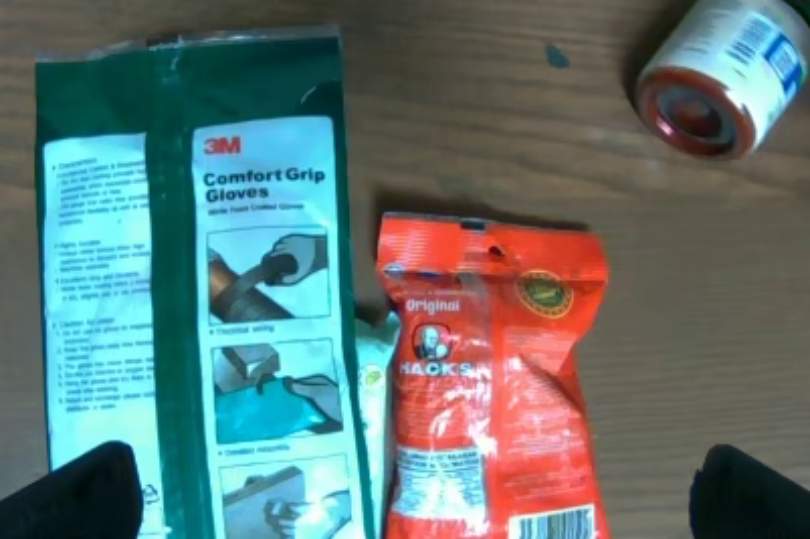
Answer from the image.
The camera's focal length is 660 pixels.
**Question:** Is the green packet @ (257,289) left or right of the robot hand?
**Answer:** Left

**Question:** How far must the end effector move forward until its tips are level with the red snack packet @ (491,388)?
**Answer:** 16.5cm

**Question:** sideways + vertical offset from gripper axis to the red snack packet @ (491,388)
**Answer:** 3.5cm right and 11.2cm down

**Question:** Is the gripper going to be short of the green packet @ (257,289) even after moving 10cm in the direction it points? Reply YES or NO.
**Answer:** YES

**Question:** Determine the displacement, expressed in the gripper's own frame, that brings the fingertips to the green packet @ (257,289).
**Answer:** 6.4cm left, 6.1cm down and 16.4cm forward

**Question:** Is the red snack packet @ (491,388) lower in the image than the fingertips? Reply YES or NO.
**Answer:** NO

